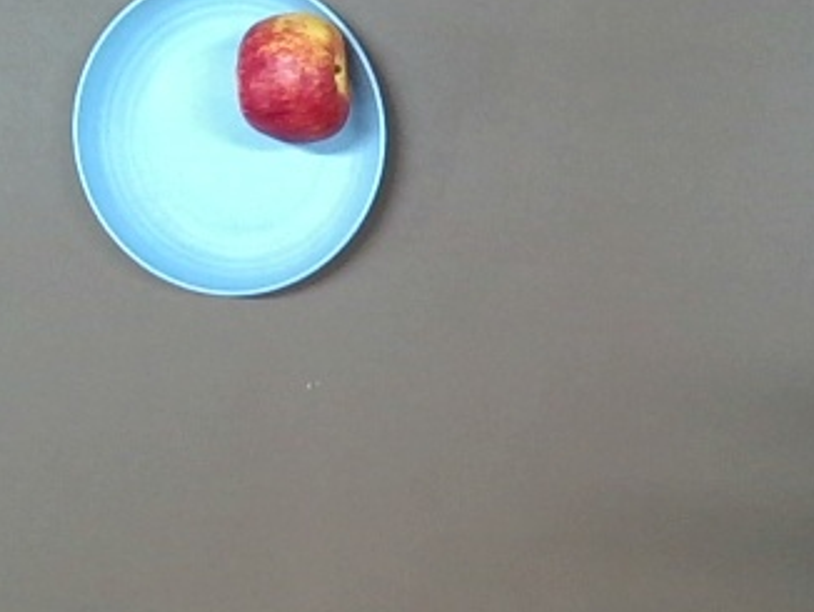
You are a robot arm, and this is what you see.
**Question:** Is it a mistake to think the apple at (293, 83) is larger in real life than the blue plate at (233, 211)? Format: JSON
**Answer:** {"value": "yes"}

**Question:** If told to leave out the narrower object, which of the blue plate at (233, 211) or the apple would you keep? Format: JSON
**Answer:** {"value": "the blue plate"}

